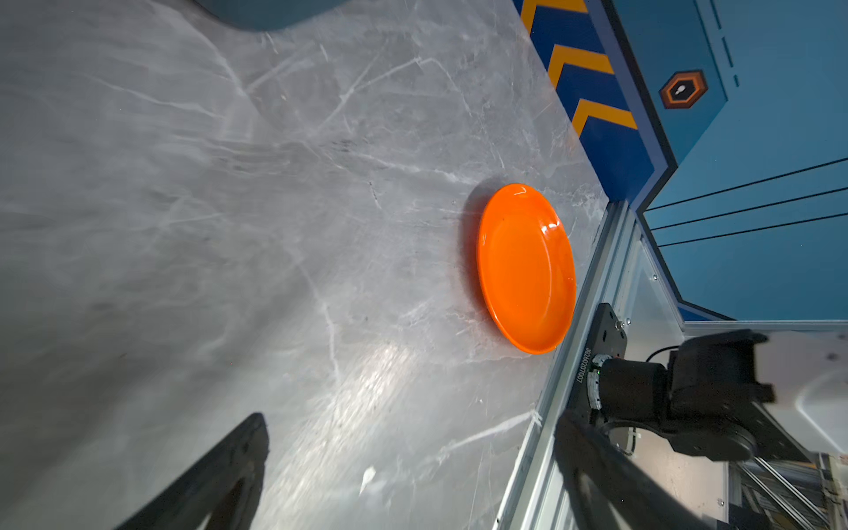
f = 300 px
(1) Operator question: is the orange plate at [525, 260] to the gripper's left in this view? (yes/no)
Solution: No.
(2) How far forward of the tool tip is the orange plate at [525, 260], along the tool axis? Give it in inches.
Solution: Approx. 8.0in.
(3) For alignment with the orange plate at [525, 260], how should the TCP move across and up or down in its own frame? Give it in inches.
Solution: Right: 4.4in; down: 1.8in.
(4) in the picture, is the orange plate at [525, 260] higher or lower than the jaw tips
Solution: Higher.
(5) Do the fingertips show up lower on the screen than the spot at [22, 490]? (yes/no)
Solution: No.
